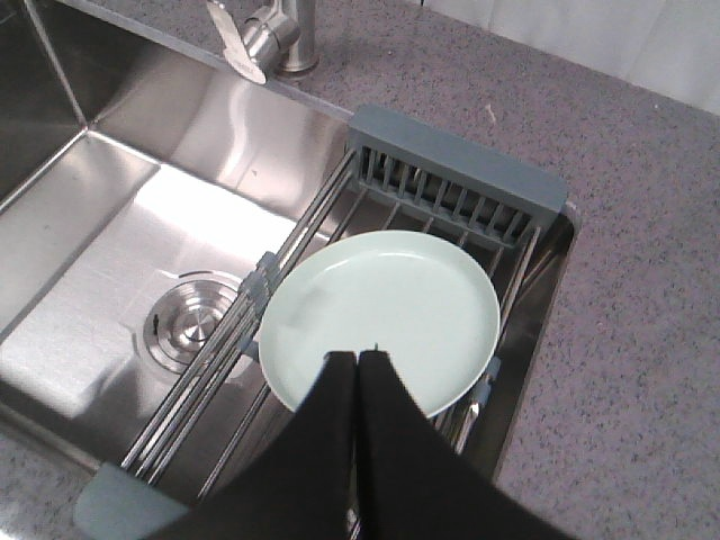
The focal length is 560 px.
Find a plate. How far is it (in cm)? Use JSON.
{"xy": [403, 293], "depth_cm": 45.4}
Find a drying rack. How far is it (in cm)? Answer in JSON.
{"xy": [439, 185], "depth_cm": 50.1}
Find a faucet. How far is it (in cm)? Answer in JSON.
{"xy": [276, 38], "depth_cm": 45.9}
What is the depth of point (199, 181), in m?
0.690
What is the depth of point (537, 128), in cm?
50.4
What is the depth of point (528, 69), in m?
0.547
